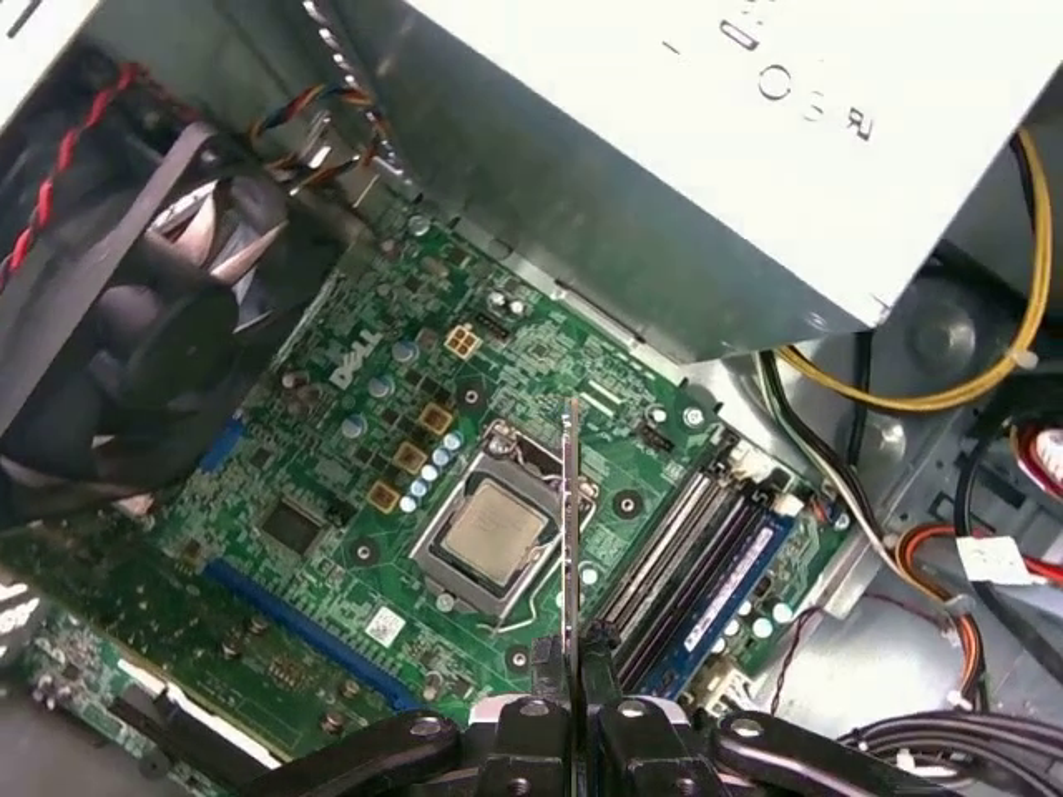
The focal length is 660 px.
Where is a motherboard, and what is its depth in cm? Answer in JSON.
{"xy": [349, 568], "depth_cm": 26.2}
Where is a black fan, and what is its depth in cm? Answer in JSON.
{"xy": [175, 274], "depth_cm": 15.0}
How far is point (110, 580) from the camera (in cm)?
21.0
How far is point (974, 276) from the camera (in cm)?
27.0
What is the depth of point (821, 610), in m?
0.274
